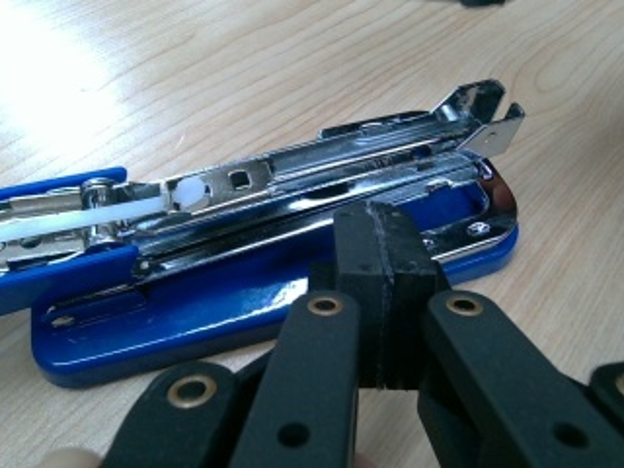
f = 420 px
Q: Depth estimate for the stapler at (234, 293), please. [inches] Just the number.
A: 4.3
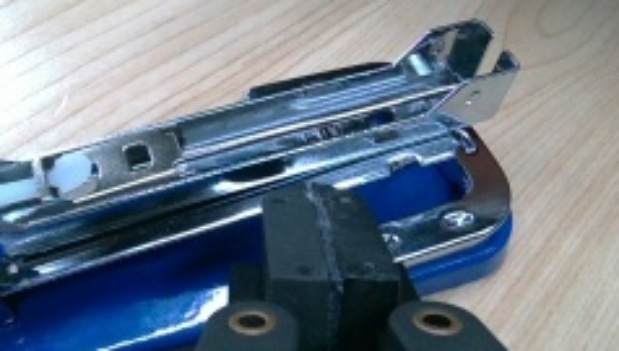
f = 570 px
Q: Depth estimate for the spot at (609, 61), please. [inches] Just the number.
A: 7.3
